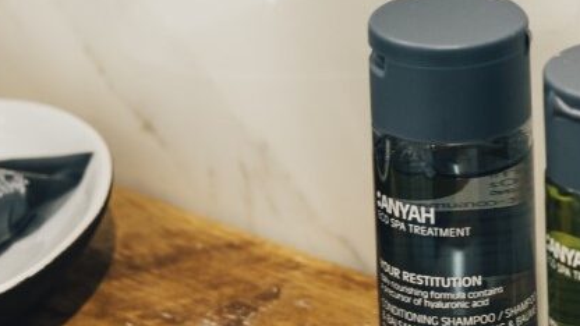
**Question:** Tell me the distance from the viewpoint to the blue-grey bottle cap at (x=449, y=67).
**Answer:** 23.4 inches

